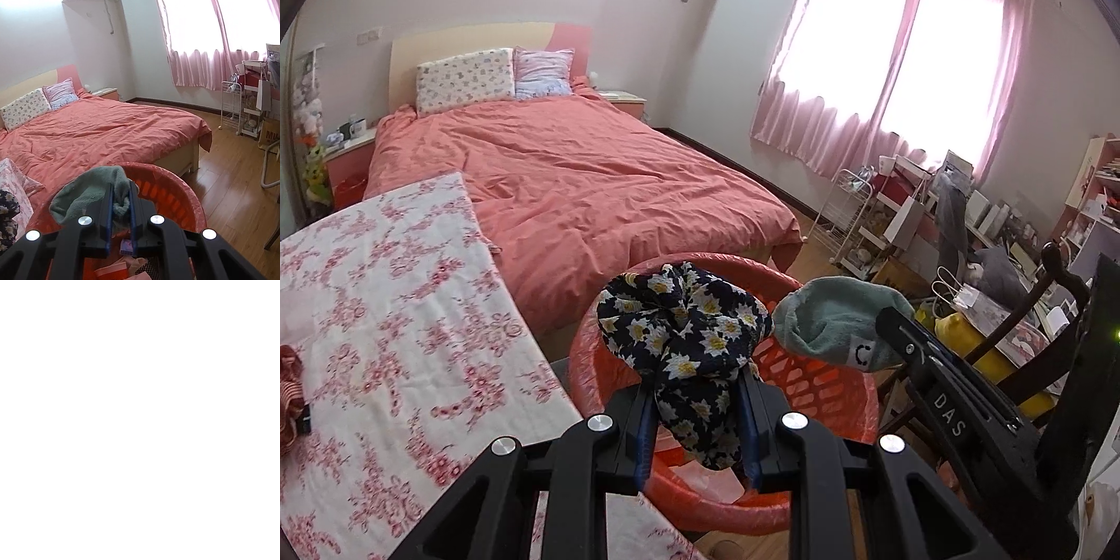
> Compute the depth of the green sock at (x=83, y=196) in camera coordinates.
0.4 ft.
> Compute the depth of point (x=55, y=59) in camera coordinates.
7.1 ft.
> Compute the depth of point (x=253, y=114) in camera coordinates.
4.9 ft.
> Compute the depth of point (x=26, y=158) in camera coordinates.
3.0 ft.
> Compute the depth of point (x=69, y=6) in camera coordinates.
6.5 ft.
